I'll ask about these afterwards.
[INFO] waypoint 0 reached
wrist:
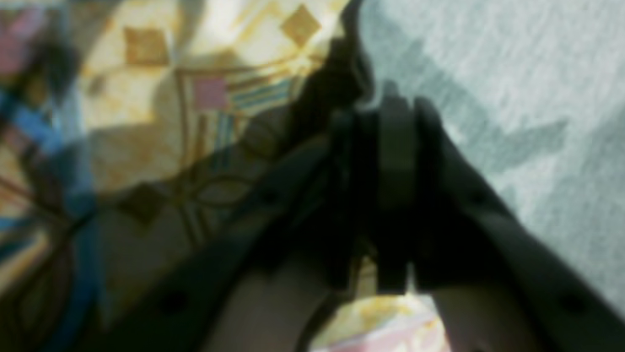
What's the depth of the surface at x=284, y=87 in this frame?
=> About 11.9 cm.
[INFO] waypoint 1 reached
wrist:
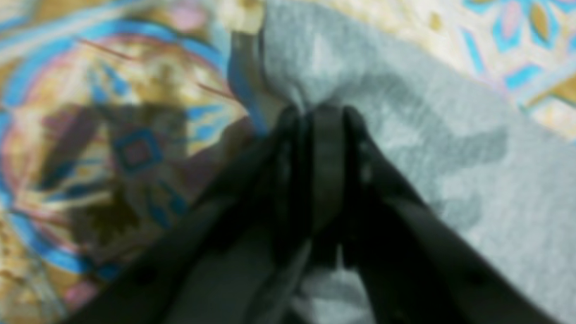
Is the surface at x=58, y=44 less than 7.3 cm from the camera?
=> No.
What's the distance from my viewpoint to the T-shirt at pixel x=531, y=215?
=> About 15.2 cm.
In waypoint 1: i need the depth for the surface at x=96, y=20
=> About 13.4 cm.
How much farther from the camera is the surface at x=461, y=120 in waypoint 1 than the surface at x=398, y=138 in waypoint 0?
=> 5.1 cm.
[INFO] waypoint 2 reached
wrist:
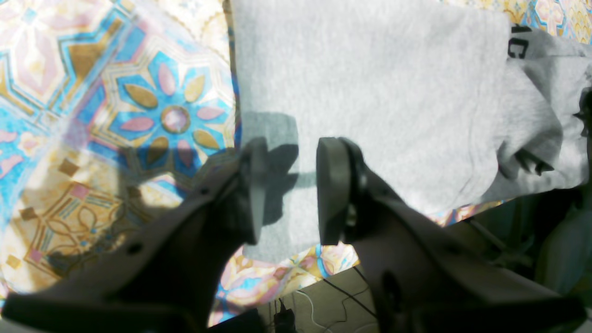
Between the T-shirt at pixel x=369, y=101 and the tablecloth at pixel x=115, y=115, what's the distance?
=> About 16.7 cm.
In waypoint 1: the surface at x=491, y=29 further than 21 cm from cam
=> No.
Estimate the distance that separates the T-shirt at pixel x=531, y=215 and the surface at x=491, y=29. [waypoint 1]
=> About 8.1 cm.
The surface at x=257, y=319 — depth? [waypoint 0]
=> About 7.8 cm.
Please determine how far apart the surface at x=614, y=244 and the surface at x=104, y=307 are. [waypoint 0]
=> About 15.3 cm.
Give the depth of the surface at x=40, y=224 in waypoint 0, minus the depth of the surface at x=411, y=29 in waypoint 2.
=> -7.6 cm.
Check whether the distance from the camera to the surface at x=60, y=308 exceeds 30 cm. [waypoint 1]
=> No.
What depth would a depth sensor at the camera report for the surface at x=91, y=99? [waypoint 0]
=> About 11.1 cm.
